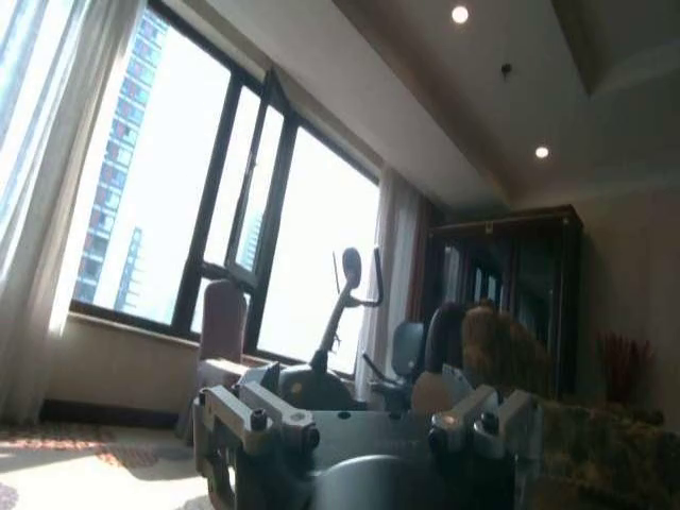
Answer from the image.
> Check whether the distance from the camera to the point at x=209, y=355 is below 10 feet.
yes
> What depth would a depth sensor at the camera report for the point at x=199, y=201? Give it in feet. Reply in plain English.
Close to 8.9 feet.
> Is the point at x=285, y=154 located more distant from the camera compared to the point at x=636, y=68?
yes
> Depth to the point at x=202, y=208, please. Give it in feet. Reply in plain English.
Roughly 8.9 feet.
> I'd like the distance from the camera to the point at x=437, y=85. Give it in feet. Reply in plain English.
Roughly 9.2 feet from the viewpoint.
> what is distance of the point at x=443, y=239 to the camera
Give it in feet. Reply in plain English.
The point at x=443, y=239 sits about 13.0 feet away.
